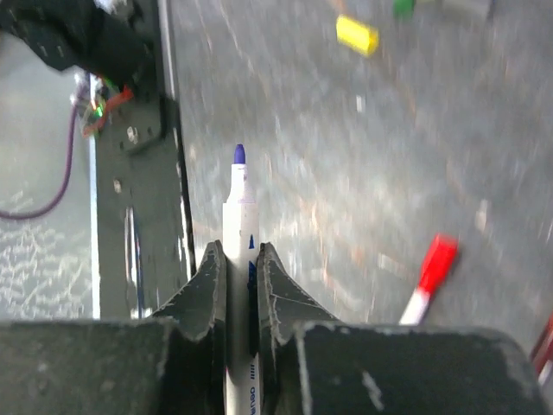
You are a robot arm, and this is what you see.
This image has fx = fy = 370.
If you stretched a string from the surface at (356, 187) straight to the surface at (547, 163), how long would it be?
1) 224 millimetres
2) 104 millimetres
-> 2) 104 millimetres
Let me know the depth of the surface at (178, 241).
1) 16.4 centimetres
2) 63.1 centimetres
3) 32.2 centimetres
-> 3) 32.2 centimetres
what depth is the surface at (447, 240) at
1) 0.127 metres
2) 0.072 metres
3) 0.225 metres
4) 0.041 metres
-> 3) 0.225 metres
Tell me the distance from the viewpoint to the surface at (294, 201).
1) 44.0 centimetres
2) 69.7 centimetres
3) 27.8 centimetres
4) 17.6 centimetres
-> 3) 27.8 centimetres
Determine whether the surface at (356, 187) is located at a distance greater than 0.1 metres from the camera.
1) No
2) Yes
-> 2) Yes
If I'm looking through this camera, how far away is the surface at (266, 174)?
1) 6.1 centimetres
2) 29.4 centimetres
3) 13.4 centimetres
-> 2) 29.4 centimetres
